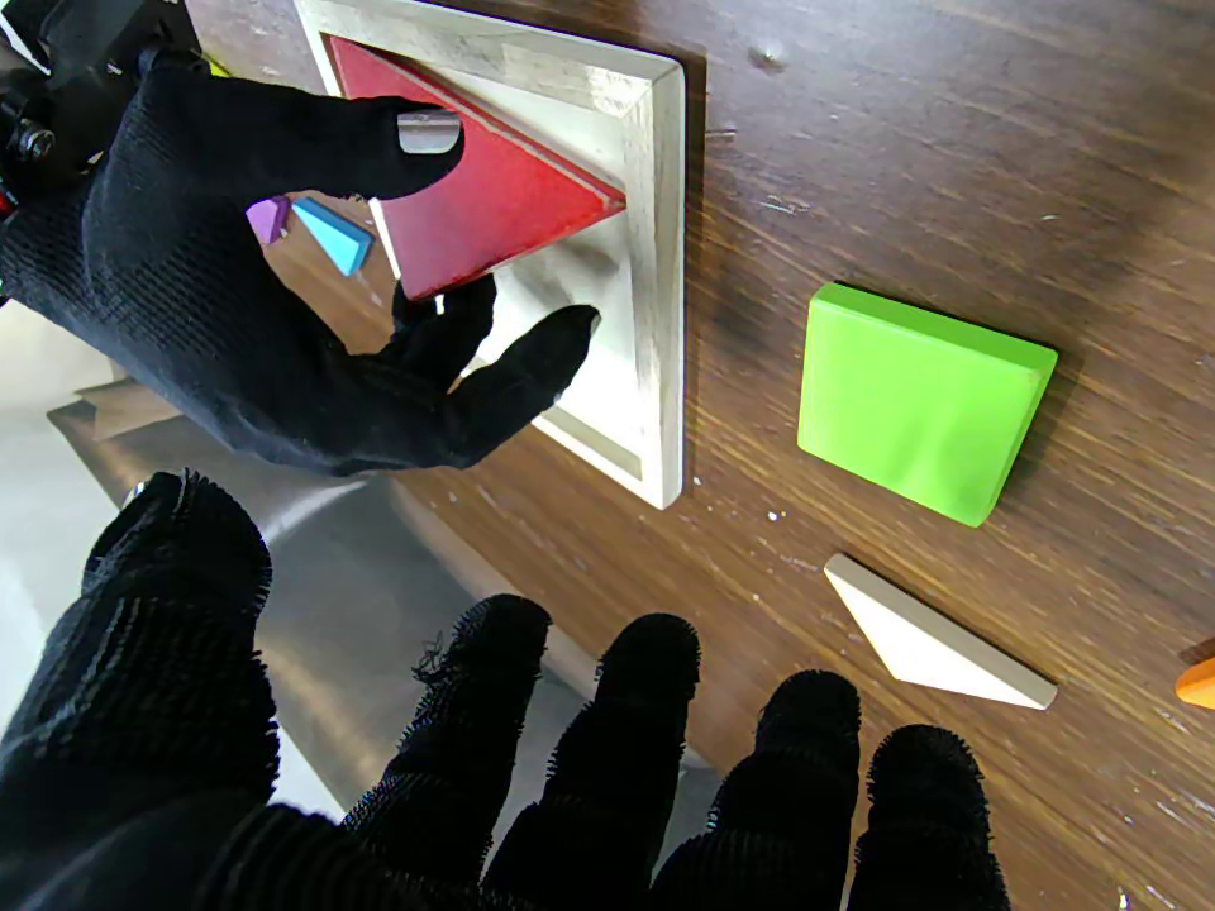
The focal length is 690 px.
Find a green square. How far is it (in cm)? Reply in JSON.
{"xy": [922, 384], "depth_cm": 15.1}
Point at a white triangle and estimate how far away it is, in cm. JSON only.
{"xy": [938, 656], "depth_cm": 20.8}
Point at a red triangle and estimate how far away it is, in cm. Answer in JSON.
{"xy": [517, 200], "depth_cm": 20.3}
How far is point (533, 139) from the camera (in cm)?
19.6
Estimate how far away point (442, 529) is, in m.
0.643
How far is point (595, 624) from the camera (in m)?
0.483
